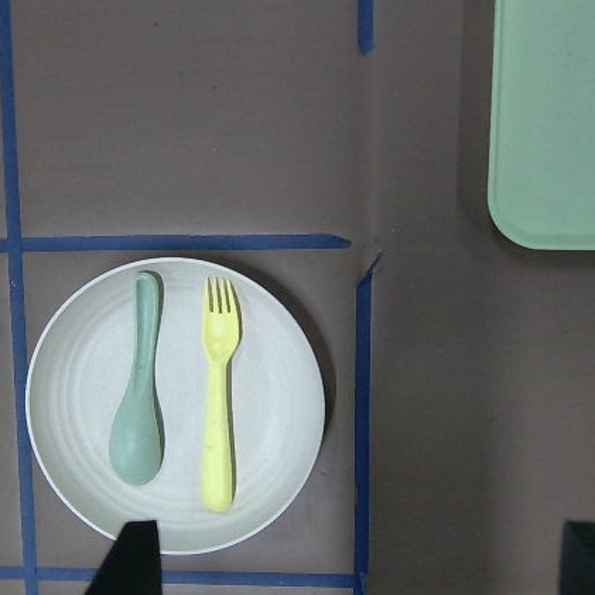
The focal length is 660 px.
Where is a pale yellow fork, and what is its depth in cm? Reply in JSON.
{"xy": [219, 411], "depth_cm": 45.5}
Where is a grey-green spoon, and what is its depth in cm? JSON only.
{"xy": [140, 411], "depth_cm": 45.9}
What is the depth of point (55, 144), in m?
0.45
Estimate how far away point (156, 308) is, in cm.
44.6
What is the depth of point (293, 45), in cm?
43.4
